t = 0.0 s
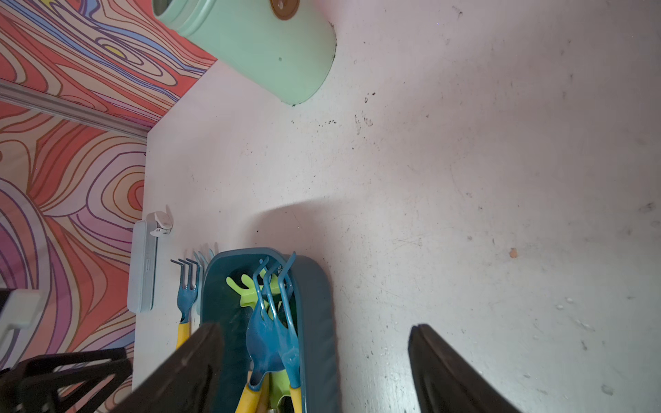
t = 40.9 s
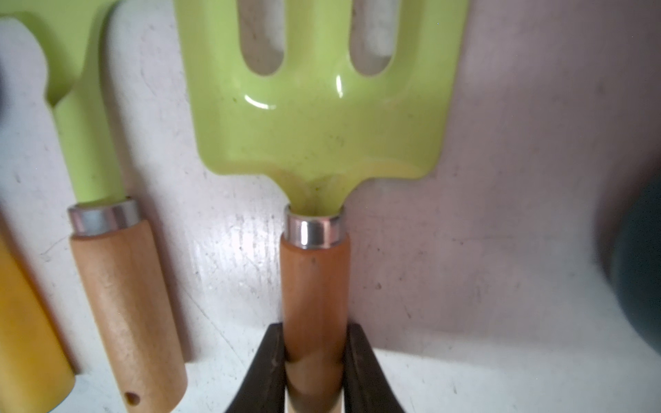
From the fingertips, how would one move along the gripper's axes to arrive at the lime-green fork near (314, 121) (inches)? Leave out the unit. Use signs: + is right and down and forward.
[-0.1, -3.1, 0.4]
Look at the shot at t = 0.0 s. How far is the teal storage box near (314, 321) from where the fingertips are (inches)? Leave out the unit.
4.6
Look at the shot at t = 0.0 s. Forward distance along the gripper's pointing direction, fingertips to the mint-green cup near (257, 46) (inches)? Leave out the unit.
8.1
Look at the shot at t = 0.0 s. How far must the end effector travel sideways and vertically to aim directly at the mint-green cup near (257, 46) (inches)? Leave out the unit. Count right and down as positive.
[-2.5, -4.6]
